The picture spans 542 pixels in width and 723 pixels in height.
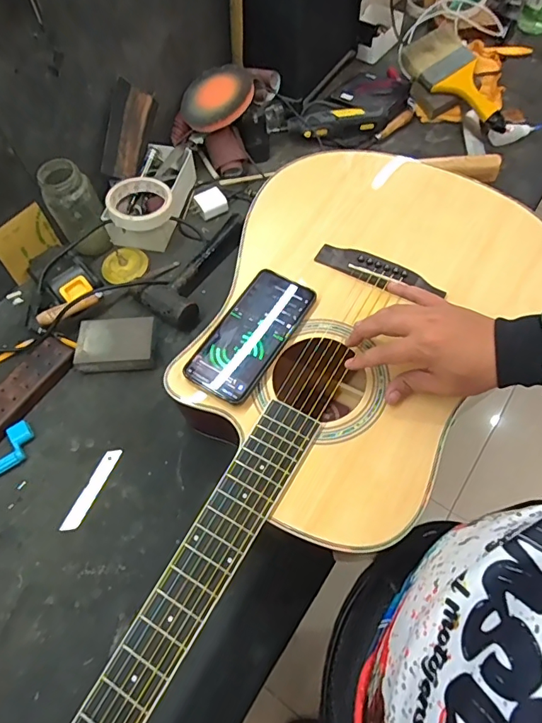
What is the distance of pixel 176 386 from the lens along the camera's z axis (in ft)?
1.618

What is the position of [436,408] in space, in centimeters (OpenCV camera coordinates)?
(16.4, 4.6, 46.2)

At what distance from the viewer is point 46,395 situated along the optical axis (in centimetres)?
62.1

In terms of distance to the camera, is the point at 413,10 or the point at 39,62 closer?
the point at 39,62

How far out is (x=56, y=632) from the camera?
48.9 centimetres

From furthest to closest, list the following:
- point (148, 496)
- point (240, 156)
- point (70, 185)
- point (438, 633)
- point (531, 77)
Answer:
1. point (531, 77)
2. point (240, 156)
3. point (70, 185)
4. point (148, 496)
5. point (438, 633)

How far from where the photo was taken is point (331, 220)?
0.580m

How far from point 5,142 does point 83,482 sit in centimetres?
44.3

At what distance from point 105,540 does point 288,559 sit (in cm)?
20.9

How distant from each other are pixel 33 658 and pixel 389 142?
2.965 feet

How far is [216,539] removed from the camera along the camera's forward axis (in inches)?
16.41

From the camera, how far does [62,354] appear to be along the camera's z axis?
0.628 metres

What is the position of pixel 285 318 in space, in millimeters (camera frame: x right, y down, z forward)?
(16, -48, 515)

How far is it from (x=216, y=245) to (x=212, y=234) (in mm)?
66

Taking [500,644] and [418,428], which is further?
[418,428]

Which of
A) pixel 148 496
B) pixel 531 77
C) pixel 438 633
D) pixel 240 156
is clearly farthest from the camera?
pixel 531 77

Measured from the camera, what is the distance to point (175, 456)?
1.884 feet

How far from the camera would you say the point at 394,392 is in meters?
0.463

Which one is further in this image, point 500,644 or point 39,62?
point 39,62

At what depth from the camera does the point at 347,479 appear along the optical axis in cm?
43.6

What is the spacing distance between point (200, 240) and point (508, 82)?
26.28 inches

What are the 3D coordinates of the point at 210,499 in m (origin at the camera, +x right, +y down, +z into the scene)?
(-0.057, 0.128, 0.435)

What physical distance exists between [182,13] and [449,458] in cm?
114.7
